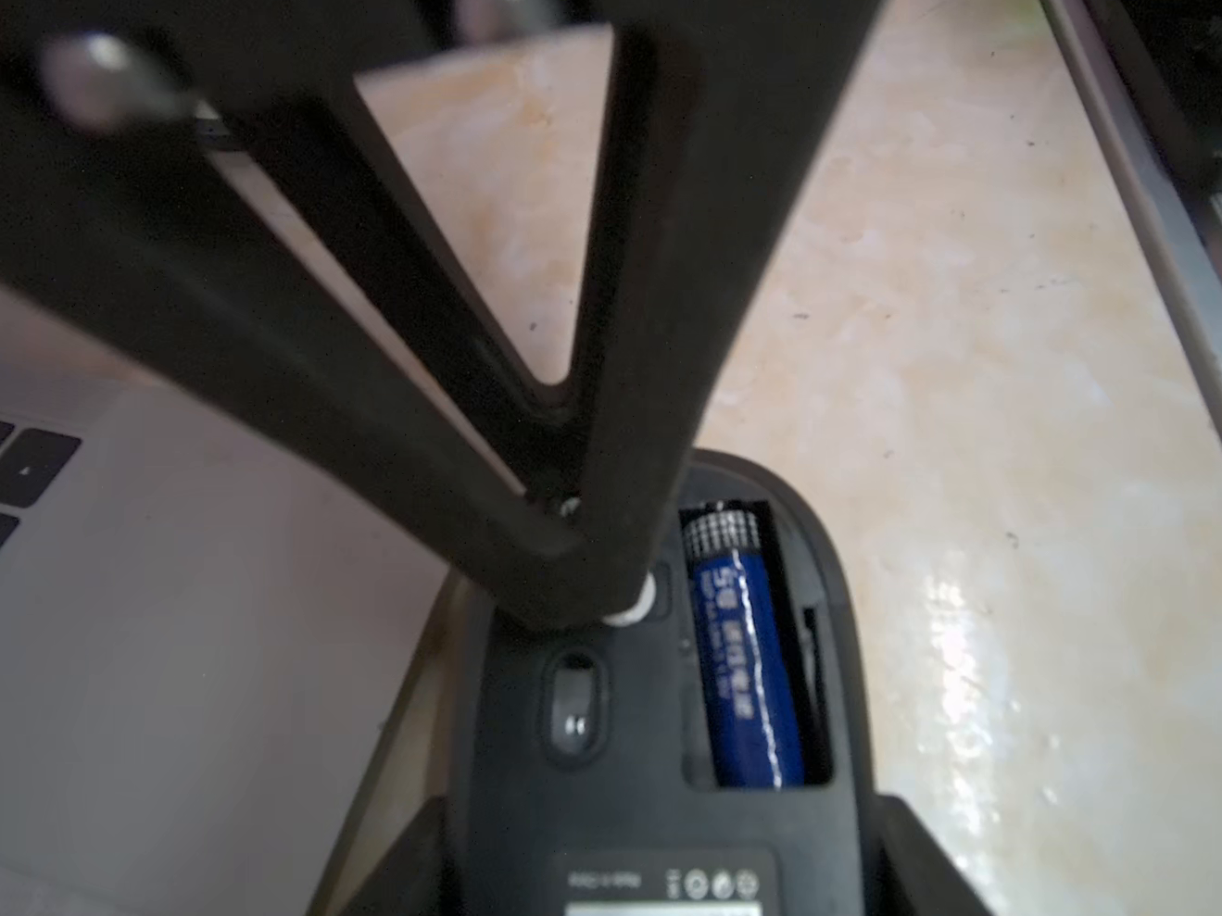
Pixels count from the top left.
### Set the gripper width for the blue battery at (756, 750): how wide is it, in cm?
Somewhere near 1.1cm.

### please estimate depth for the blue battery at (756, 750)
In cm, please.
Roughly 7.9cm.

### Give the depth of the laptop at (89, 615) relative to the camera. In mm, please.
The camera is 118mm from the laptop at (89, 615).

